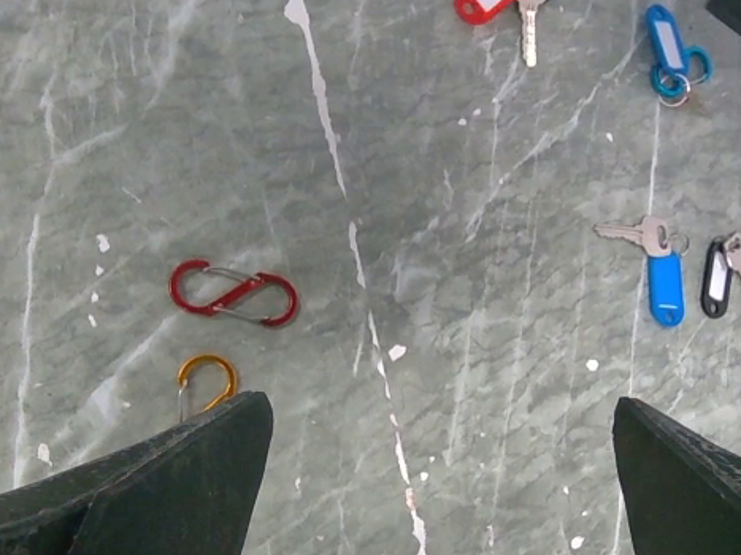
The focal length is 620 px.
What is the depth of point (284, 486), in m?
0.267
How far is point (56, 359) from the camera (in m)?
0.234
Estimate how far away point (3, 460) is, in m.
0.225
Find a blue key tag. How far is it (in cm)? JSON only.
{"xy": [665, 268], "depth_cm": 36.2}
